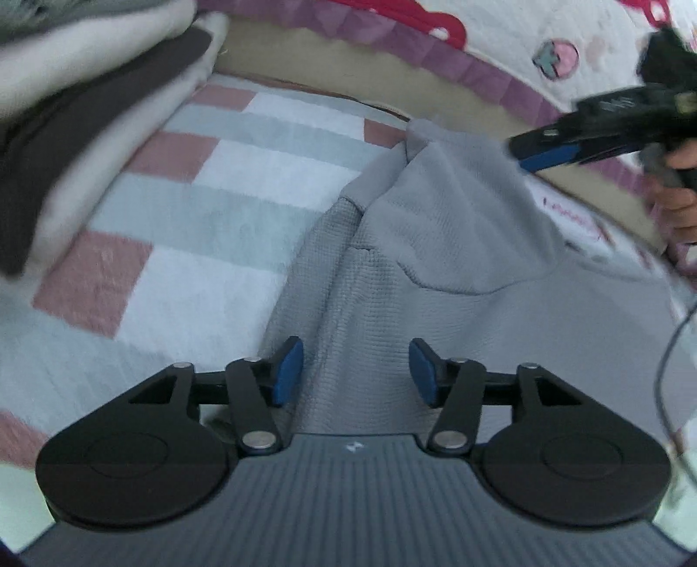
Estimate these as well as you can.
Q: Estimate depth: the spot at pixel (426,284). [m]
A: 0.203 m.
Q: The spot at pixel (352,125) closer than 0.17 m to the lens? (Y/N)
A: N.
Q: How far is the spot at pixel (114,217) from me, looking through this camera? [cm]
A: 17.6 cm.
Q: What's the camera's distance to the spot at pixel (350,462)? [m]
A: 0.055 m.
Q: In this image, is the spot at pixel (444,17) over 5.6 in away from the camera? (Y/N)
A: Y.
